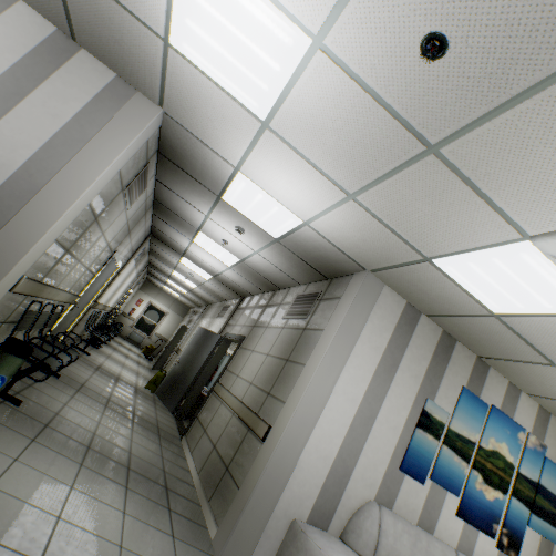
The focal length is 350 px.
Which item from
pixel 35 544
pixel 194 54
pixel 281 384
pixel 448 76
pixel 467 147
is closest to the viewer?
pixel 448 76

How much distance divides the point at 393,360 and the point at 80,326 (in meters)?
8.09

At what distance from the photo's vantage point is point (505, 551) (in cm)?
463

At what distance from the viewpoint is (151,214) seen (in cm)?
746

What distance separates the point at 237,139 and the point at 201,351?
668cm

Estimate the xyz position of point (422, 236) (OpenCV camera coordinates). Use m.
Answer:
(1.31, -0.38, 3.17)

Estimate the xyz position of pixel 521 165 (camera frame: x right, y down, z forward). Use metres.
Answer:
(1.45, -0.68, 2.06)

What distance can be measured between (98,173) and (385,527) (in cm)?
466

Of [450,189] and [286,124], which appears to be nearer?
[450,189]

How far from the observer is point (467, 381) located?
4752mm

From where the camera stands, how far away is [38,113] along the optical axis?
3.29 metres

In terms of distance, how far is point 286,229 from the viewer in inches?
181

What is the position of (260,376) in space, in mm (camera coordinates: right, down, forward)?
(-247, 1427, 5331)

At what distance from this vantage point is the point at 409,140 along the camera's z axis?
2.32m

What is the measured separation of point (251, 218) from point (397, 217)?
228cm

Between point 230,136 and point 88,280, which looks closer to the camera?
point 230,136

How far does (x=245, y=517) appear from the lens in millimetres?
3563

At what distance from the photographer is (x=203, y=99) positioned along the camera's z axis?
123 inches

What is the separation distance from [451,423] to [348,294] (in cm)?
210

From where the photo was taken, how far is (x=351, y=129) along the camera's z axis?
251cm

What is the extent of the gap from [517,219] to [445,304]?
1.77 metres

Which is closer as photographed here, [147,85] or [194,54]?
[194,54]

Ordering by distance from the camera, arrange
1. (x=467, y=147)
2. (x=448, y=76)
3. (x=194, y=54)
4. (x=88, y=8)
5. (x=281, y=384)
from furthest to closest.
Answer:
(x=281, y=384) > (x=88, y=8) > (x=194, y=54) > (x=467, y=147) > (x=448, y=76)
